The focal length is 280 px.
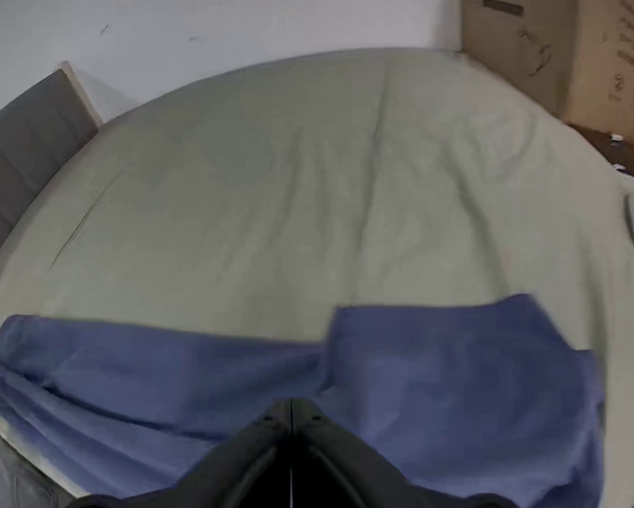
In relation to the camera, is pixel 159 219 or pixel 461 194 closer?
pixel 461 194

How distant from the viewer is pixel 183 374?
18.8 centimetres

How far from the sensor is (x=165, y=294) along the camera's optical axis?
24.9 cm

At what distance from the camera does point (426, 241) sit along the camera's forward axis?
24.5cm

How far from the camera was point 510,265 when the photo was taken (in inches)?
8.52

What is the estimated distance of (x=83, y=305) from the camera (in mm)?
258

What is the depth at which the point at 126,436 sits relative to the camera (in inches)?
5.87

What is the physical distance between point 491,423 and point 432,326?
0.081 m

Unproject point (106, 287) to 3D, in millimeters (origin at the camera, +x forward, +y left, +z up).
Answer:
(270, 247, -34)

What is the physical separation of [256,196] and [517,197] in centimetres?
30.2

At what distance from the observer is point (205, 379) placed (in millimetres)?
184

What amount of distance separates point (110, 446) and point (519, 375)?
0.310m

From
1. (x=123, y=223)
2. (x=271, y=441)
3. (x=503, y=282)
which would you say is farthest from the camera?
(x=123, y=223)

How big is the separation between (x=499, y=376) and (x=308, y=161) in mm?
310

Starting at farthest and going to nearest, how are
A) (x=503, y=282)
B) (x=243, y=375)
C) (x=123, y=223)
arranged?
(x=123, y=223) > (x=503, y=282) > (x=243, y=375)

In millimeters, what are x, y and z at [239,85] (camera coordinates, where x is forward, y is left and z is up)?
(688, 203, 476)

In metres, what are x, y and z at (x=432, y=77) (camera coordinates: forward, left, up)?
(0.543, -0.269, 0.407)

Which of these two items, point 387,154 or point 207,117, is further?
point 207,117

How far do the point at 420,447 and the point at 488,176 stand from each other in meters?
0.298

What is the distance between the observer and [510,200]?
26.7 cm

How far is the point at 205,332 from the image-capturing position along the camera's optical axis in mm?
216

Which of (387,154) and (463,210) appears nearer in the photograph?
(463,210)

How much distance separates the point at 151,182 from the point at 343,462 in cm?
47.9
